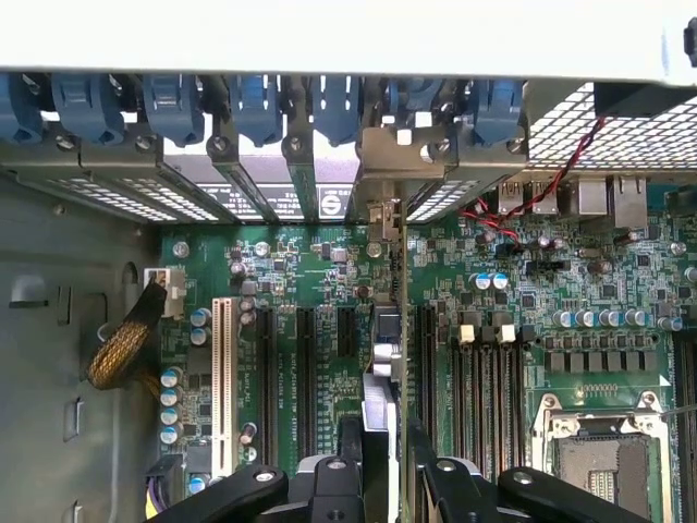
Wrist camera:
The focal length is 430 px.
| front-most of pixel (564, 299), pixel (300, 147) | pixel (300, 147) |
| the square silver CPU socket at (594, 459) distance to camera | 22.6 centimeters |
| estimated depth of the white plastic connector at (223, 381) | 21.3 centimeters |
